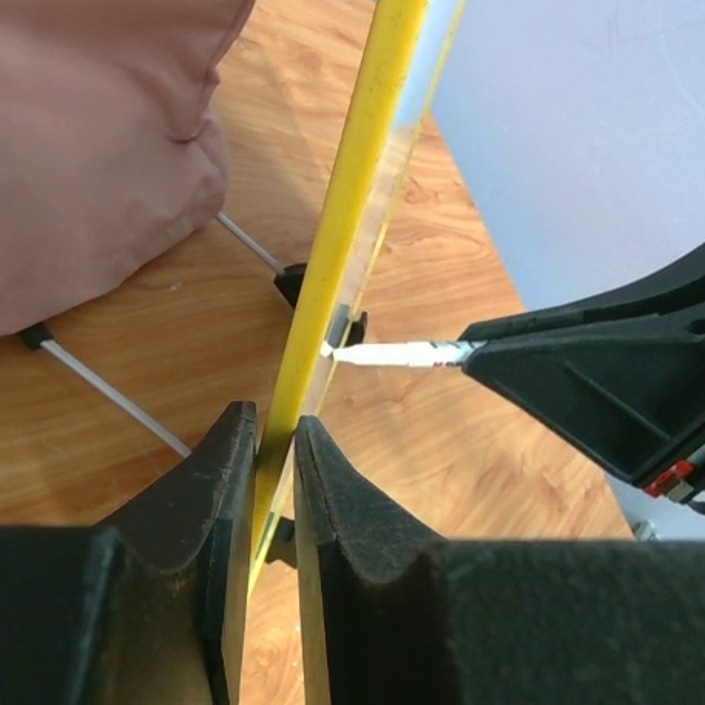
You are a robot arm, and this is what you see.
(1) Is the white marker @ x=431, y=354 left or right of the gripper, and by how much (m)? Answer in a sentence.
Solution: Taken left-right from the claw, the white marker @ x=431, y=354 is located 0.058 m to the right.
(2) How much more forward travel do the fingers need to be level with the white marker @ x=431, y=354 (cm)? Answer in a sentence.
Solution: In the pointing direction, the distance still to close between the jaws and the white marker @ x=431, y=354 is 8.0 cm.
